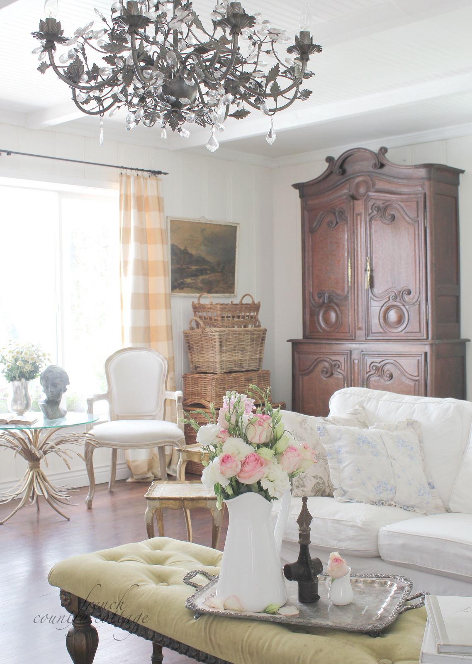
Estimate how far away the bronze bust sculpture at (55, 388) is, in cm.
397.7
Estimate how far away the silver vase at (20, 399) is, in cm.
401.2
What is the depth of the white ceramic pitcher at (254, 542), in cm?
164.7
